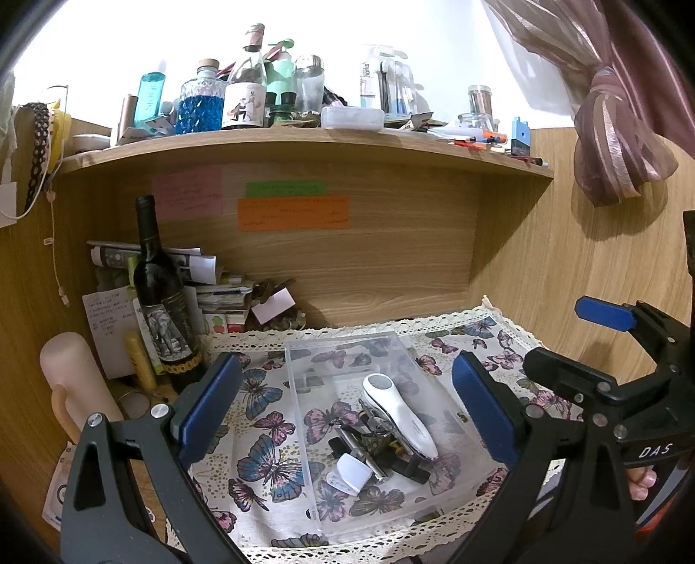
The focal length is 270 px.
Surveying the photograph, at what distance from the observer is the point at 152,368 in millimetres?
329

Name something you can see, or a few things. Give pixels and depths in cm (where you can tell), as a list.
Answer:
- pink cylinder (74, 382)
- wooden shelf (304, 143): 26.4 cm
- clear plastic box (304, 382)
- curtain (617, 143)
- dark wine bottle (163, 300): 28.1 cm
- white plug adapter (350, 473): 21.3 cm

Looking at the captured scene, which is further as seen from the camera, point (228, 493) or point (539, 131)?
point (539, 131)

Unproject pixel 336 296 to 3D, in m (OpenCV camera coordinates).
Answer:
(-0.022, 0.033, 0.559)

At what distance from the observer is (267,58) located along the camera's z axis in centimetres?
30.6

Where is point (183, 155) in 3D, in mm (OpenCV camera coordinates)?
(-201, -155, 256)

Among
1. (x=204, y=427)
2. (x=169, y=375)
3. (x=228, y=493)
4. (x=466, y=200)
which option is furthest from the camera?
(x=466, y=200)

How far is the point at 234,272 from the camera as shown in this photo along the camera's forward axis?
19.06 inches

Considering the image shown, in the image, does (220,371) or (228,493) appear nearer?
(220,371)

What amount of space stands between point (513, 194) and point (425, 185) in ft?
0.636

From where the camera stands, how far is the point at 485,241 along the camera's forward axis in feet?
1.842

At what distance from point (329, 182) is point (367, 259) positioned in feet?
0.578

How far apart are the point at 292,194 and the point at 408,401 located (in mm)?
401

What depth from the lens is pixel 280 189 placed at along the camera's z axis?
0.458m

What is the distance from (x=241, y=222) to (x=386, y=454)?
437mm

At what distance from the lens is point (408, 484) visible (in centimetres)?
22.1

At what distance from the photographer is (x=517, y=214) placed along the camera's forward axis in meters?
0.455

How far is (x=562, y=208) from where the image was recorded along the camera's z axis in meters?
0.343
